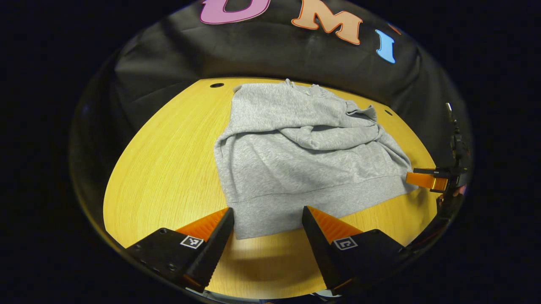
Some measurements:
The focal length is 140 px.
<question>Could you tell me how far apart the point at x=362, y=141 and the point at x=364, y=88 really are (millimeters)? Digits only.</question>
<answer>508</answer>
<question>Camera distance of the point at x=366, y=177 (millimeters)? Digits only.</question>
<answer>196</answer>
<question>distance camera the point at x=192, y=238
(Unit: millimeters) Digits only.</question>
<answer>65</answer>
<question>what depth is the point at x=372, y=107 at
(Unit: millimeters) Digits only.</question>
<answer>248</answer>
